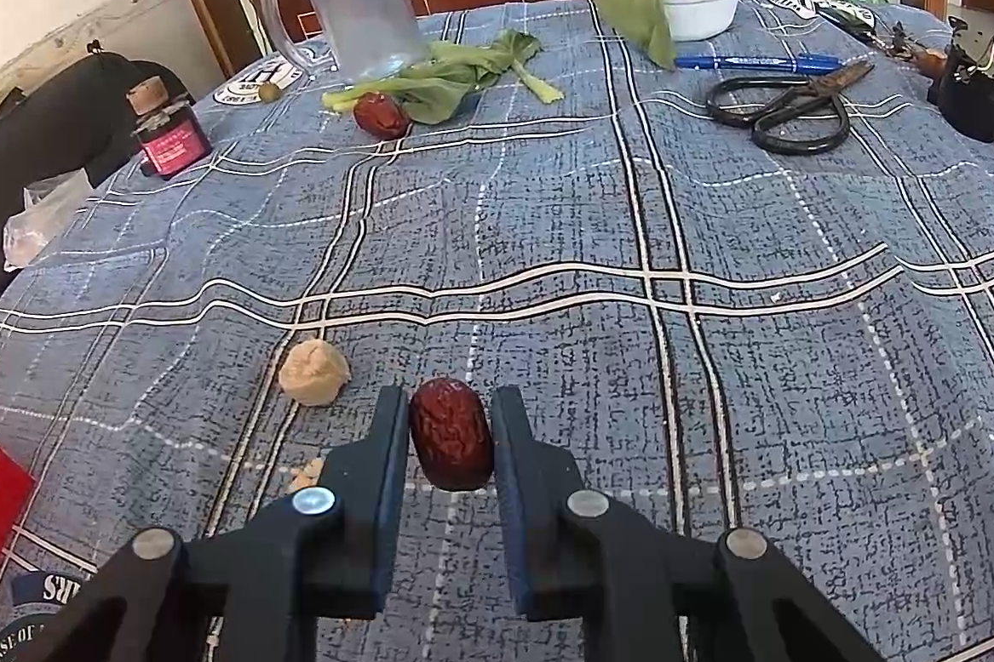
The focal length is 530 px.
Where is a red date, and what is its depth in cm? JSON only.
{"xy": [449, 427], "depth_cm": 11.5}
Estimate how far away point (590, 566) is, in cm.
6.8
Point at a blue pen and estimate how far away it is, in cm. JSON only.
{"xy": [808, 63], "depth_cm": 28.7}
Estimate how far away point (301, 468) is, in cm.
17.1
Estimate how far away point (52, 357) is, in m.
0.268
